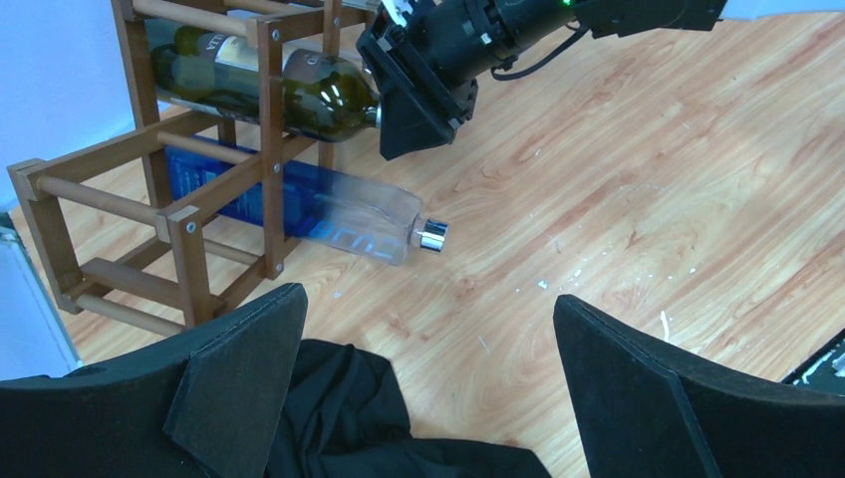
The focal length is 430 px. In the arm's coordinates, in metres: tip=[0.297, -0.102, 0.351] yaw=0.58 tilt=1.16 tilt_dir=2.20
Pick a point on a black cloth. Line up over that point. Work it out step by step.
Black cloth: pixel (344, 437)
Spot straight below the gripper: (458, 346)
Error right in the picture ~ -0.107 m
Error up in the picture ~ -0.091 m
Picture right, in the arm's axes = (cos(yaw), sin(yaw)) = (cos(0.58), sin(0.58)) = (0.836, 0.548)
Picture up, in the arm's axes = (-sin(yaw), cos(yaw)) = (-0.548, 0.836)
Move = error right * picture right + error up * picture up = -0.107 * (0.836, 0.548) + (-0.091) * (-0.548, 0.836) = (-0.040, -0.135) m
New position = tip + move = (0.297, -0.102) + (-0.040, -0.135) = (0.257, -0.237) m
Length of the move = sqrt((-0.040)**2 + (-0.135)**2) = 0.141 m
Lined up before the move (within 0.02 m)? 0.141 >= 0.02, so no
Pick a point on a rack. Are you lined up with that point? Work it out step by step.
Rack: pixel (48, 181)
Spot straight below the gripper: (458, 346)
Error right in the picture ~ -0.256 m
Error up in the picture ~ 0.084 m
Picture right, in the arm's axes = (cos(yaw), sin(yaw)) = (cos(0.58), sin(0.58)) = (0.836, 0.548)
Picture up, in the arm's axes = (-sin(yaw), cos(yaw)) = (-0.548, 0.836)
Move = error right * picture right + error up * picture up = -0.256 * (0.836, 0.548) + 0.084 * (-0.548, 0.836) = (-0.260, -0.070) m
New position = tip + move = (0.297, -0.102) + (-0.260, -0.070) = (0.037, -0.172) m
Length of the move = sqrt((-0.260)**2 + (-0.070)**2) = 0.269 m
Lined up (within 0.02 m)? 0.269 >= 0.02, so no
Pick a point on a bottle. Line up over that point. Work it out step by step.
Bottle: pixel (203, 60)
Spot straight below the gripper: (458, 346)
Error right in the picture ~ -0.197 m
Error up in the picture ~ 0.207 m
Picture right, in the arm's axes = (cos(yaw), sin(yaw)) = (cos(0.58), sin(0.58)) = (0.836, 0.548)
Picture up, in the arm's axes = (-sin(yaw), cos(yaw)) = (-0.548, 0.836)
Move = error right * picture right + error up * picture up = -0.197 * (0.836, 0.548) + 0.207 * (-0.548, 0.836) = (-0.278, 0.065) m
New position = tip + move = (0.297, -0.102) + (-0.278, 0.065) = (0.019, -0.037) m
Length of the move = sqrt((-0.278)**2 + 0.065**2) = 0.285 m
Lined up before the move (within 0.02 m)? 0.285 >= 0.02, so no
